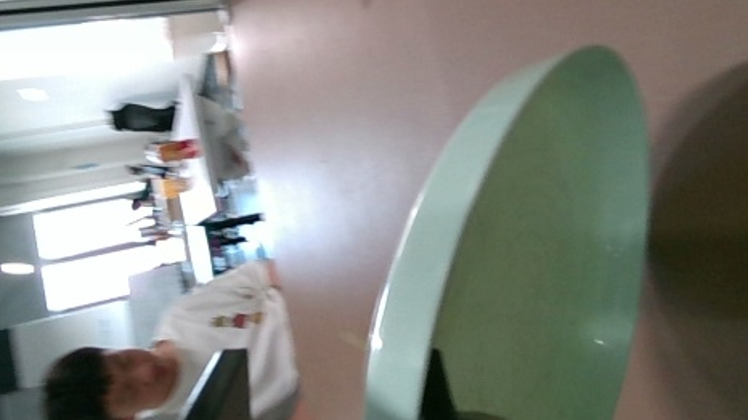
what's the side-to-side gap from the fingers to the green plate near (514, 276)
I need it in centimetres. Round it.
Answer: Best guess: 6 centimetres right.
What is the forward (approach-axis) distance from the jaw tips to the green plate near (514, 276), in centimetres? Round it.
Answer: 5 centimetres or so.
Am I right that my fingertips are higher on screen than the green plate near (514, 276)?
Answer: No.
